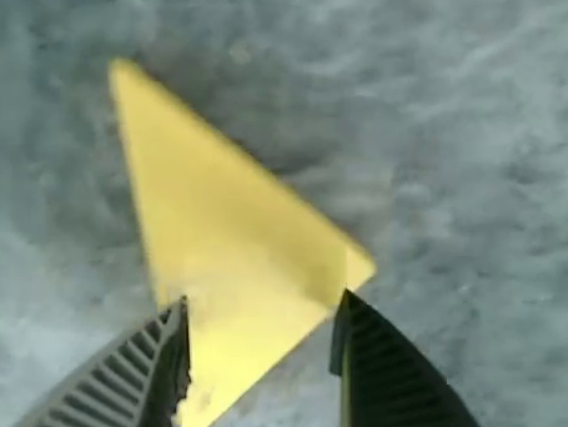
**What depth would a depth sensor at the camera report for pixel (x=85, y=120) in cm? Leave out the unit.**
11.7

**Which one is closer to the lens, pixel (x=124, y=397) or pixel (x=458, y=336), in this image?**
pixel (x=124, y=397)

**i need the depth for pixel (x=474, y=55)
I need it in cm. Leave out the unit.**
12.3

